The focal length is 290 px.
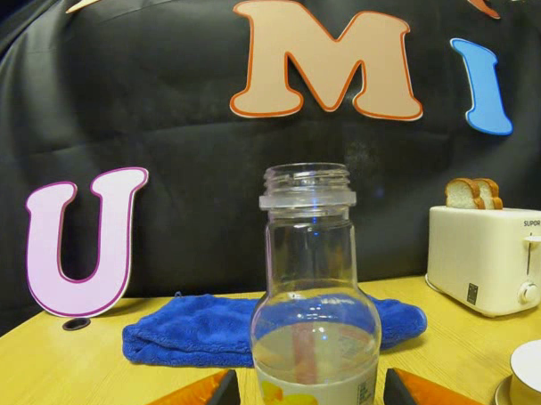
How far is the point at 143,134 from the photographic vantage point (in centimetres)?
45.1

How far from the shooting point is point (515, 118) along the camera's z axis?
0.465 meters

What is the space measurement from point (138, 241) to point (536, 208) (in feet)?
2.813

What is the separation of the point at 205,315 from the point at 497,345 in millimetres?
333

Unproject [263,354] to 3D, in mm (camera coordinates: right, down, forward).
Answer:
(-4, 64, 92)

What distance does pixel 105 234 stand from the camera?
42.5 centimetres

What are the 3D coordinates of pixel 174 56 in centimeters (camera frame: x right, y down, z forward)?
(-18.3, -31.0, 44.0)

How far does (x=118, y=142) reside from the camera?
0.450 metres

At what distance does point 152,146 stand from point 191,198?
126 millimetres

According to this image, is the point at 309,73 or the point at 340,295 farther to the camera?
the point at 309,73

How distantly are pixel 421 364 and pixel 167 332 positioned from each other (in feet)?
0.848

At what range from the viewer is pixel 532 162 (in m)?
0.455

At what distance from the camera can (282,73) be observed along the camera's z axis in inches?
17.64

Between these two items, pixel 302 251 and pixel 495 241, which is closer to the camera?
pixel 302 251

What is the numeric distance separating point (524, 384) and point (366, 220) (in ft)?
1.363

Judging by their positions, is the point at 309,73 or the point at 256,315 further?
the point at 309,73

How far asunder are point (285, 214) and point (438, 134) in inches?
20.76

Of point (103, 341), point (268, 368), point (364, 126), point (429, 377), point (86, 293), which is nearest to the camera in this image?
point (268, 368)

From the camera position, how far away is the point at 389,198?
0.490 m

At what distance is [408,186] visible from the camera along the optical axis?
1.617ft

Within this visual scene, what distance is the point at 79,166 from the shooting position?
44.6 cm

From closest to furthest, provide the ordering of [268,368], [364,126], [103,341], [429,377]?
[268,368] < [429,377] < [103,341] < [364,126]

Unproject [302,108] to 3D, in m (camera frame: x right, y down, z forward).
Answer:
(0.048, -0.184, 0.460)
